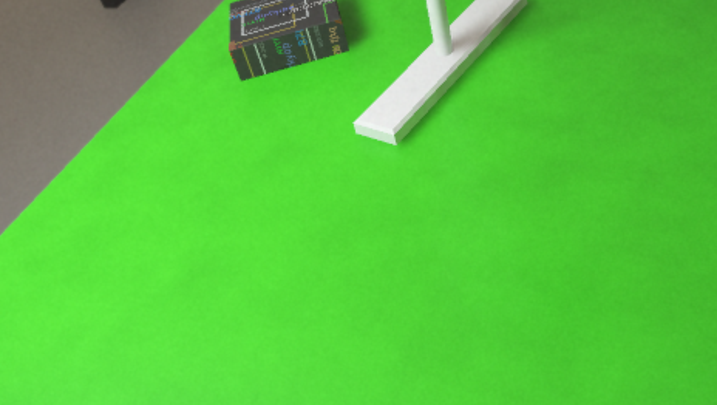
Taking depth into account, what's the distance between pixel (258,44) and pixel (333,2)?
64 mm
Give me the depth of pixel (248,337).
343 mm
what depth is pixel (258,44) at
491 mm
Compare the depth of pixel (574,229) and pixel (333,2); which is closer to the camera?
Pixel (574,229)
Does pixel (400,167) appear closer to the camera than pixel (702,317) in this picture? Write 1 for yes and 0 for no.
0
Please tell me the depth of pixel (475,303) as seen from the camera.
332 mm
